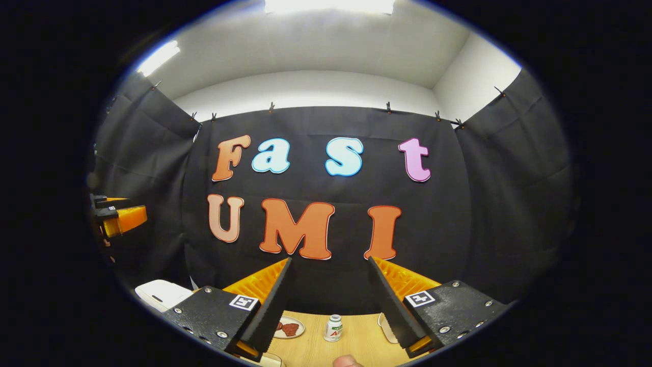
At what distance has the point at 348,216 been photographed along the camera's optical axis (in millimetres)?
747

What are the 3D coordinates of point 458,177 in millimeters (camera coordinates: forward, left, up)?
(764, -802, 66)

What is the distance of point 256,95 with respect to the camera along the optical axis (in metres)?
1.384

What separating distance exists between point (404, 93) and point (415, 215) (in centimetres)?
190.0

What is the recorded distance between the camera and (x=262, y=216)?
2.568ft

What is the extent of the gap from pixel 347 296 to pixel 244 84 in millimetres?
2316

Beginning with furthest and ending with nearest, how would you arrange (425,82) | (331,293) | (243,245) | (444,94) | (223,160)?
(425,82) → (444,94) → (223,160) → (243,245) → (331,293)

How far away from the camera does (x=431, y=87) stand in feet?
5.646

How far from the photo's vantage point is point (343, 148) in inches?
32.99

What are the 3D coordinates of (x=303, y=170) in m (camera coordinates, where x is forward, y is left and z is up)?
(0.822, 0.123, 0.097)

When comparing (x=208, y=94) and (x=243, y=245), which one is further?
(x=208, y=94)

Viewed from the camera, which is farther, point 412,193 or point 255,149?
point 255,149

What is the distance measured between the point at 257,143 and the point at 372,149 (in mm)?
670

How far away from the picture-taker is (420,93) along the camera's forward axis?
1642mm

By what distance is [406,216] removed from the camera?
2.397 ft

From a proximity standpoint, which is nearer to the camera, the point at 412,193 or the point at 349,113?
the point at 412,193

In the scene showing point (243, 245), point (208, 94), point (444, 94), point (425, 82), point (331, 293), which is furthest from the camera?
point (425, 82)

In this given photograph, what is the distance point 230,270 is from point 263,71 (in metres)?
2.336

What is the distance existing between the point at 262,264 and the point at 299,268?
211 mm

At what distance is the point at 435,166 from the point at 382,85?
1594 mm

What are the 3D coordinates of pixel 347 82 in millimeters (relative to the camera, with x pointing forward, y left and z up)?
(1510, -228, 1368)

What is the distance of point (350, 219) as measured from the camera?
74.3 centimetres

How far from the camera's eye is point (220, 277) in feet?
2.359
